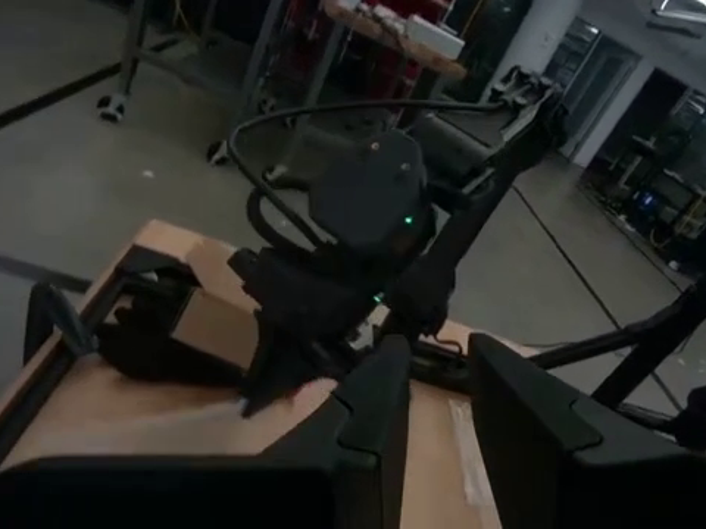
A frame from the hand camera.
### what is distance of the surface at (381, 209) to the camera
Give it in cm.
29.0 centimetres

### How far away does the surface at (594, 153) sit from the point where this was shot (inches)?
230.2 inches

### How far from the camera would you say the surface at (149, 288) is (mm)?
610 millimetres

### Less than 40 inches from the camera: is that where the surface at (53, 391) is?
Yes

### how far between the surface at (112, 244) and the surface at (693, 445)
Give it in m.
1.838 metres

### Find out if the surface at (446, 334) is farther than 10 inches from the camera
Yes

